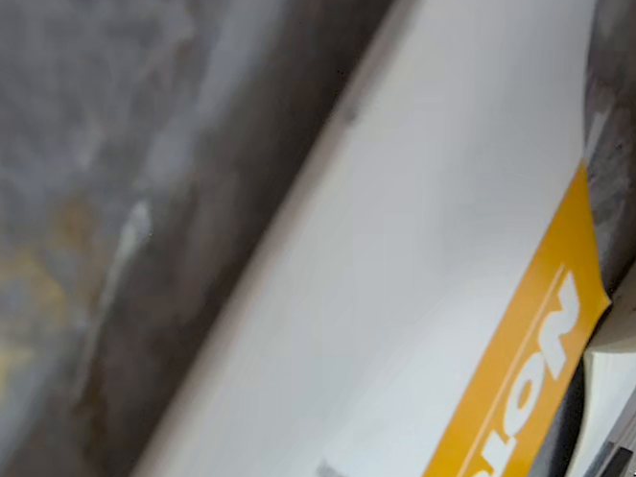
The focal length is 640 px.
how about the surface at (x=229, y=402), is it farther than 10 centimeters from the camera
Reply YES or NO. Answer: NO
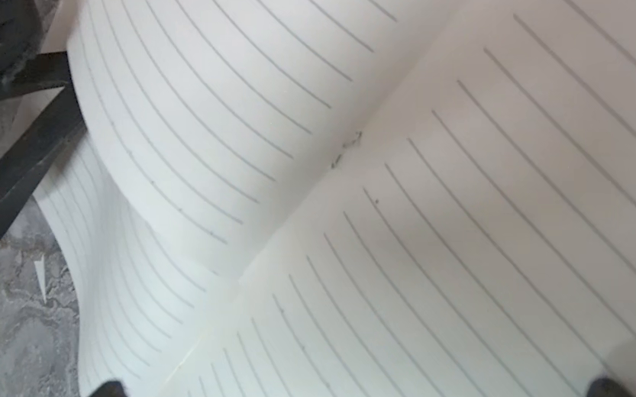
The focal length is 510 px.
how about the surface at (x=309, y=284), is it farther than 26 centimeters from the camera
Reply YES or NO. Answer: NO
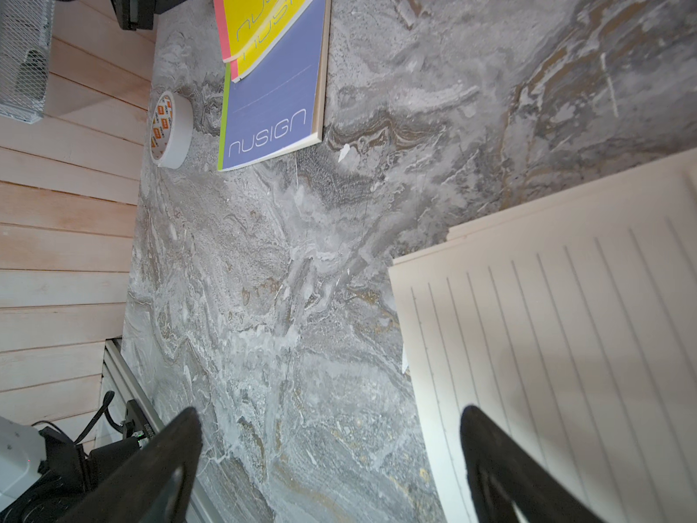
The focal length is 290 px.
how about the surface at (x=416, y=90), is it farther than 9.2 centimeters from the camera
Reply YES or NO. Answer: YES
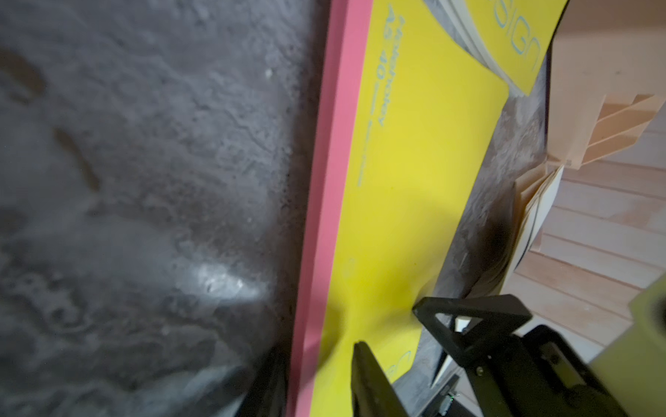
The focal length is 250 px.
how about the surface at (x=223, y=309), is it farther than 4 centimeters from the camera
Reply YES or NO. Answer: YES
